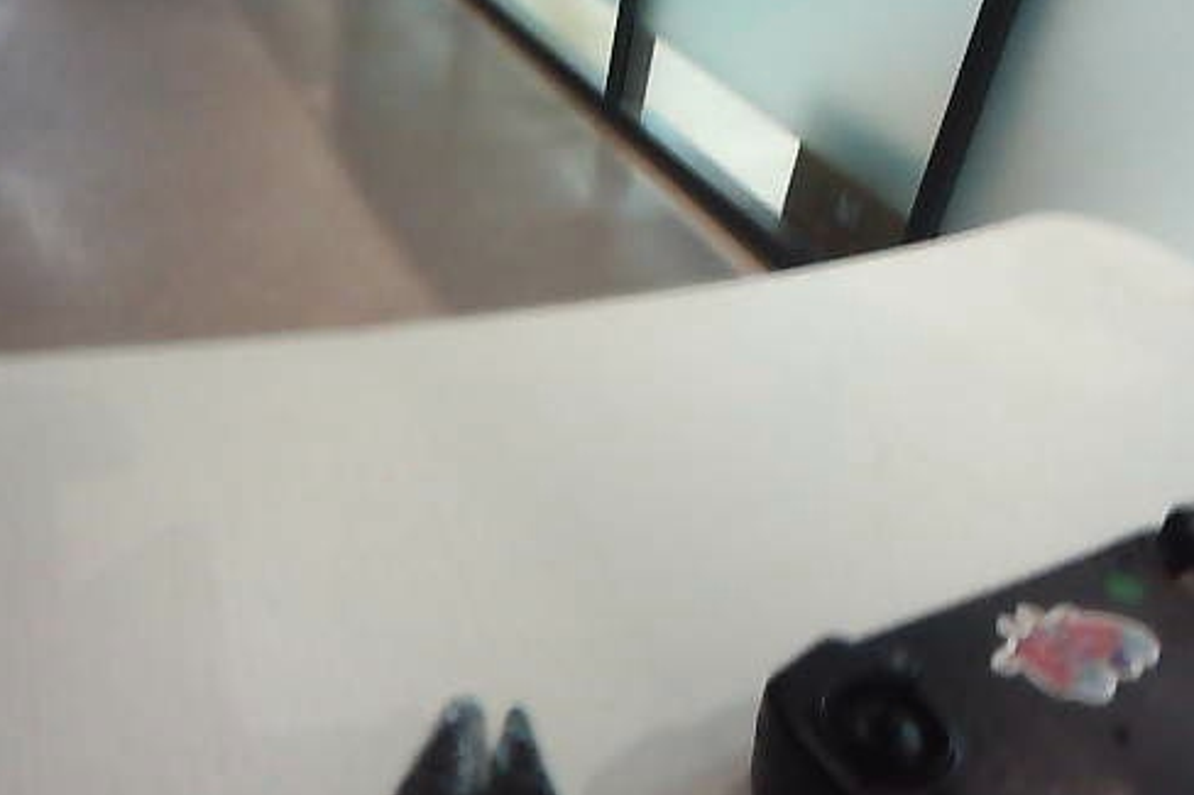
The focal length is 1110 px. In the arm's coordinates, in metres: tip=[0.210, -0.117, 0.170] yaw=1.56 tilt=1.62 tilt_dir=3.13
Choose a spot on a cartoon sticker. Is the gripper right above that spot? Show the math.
Cartoon sticker: at (1072, 649)
Where the gripper would land: below the picture
Error right in the picture ≈ 0.151 m
Error up in the picture ≈ 0.162 m
Picture right, in the arm's axes = (cos(yaw), sin(yaw)) = (cos(1.56), sin(1.56)) = (0.011, 1.000)
Picture up, in the arm's axes = (-sin(yaw), cos(yaw)) = (-1.000, 0.011)
Move = error right * picture right + error up * picture up = 0.151 * (0.011, 1.000) + 0.162 * (-1.000, 0.011) = (-0.160, 0.153) m
New position = tip + move = (0.210, -0.117) + (-0.160, 0.153) = (0.050, 0.036) m
Length of the move = sqrt((-0.160)^2 + 0.153^2) = 0.221 m
Lined up (within 0.02 m)? 0.221 >= 0.02, so no
